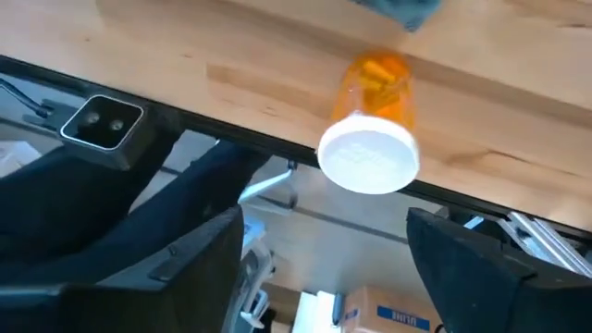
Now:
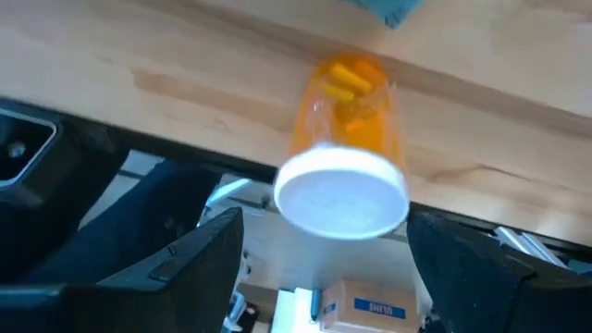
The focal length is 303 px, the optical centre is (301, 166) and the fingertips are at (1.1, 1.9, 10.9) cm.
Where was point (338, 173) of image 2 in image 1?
[366, 134]
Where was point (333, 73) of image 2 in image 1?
[365, 67]
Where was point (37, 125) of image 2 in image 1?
[130, 107]
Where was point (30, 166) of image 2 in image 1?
[127, 138]
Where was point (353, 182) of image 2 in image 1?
[378, 143]
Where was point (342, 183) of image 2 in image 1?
[369, 143]
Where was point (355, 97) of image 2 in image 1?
[382, 85]
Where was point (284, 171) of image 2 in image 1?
[326, 135]
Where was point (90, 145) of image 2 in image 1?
[163, 124]
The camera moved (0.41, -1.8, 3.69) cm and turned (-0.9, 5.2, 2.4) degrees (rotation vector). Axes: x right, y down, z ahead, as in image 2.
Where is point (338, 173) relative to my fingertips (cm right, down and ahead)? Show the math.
Match in image 1: (366, 134)
Lens distortion: small
Without the rotation = (366, 134) rotated by (0.9, -5.2, -2.4) degrees = (336, 128)
Disparity in y = 128 - 173 = -45 px
Pixels from centre = 128 - 166 = -38 px
Depth = (focal length · move down - pixels from centre · move ahead) / disparity = (303 · (-1.8) - (-38) · 3.69) / (-45) = (-545.4 - (-140.22)) / (-45) = -405.18 / (-45) = 9.0 cm
Right of the camera = (x - centre x) · depth / focal length = (338 - 301) · 9.0 / 303 = 1.1 cm
Down from the camera = (y - centre y) · depth / focal length = (173 - 166) · 9.0 / 303 = 0.2 cm
Offset = (right, down, depth) - fingertips = (1.1, 0.2, 9.0) - (1.1, 1.9, 10.9) = (0.0, -1.7, -1.9) cm
Between the fingers? no
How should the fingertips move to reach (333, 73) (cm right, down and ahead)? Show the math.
Match in image 1: (365, 67)
Lens distortion: small
Without the rotation = (365, 67) rotated by (0.9, -5.2, -2.4) degrees = (333, 61)
Disparity in y = 61 - 73 = -12 px
Pixels from centre = 61 - 166 = -105 px
Depth = (focal length · move down - pixels from centre · move ahead) / disparity = (303 · (-1.8) - (-105) · 3.69) / (-12) = (-545.4 - (-387.45)) / (-12) = -157.95 / (-12) = 13.2 cm
Right of the camera = (x - centre x) · depth / focal length = (333 - 301) · 13.2 / 303 = 1.4 cm
Down from the camera = (y - centre y) · depth / focal length = (73 - 166) · 13.2 / 303 = -4.1 cm
Offset = (right, down, depth) - fingertips = (1.4, -4.1, 13.2) - (1.1, 1.9, 10.9) = (0.3, -6.0, 2.3) cm
Between the fingers? no
